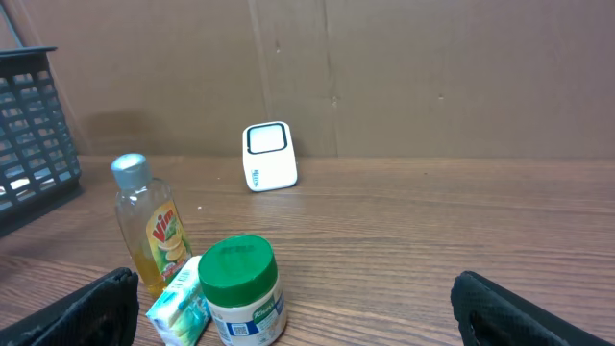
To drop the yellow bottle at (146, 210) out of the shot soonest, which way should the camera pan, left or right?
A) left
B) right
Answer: B)
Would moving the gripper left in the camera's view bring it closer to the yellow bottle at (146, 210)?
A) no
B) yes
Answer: B)
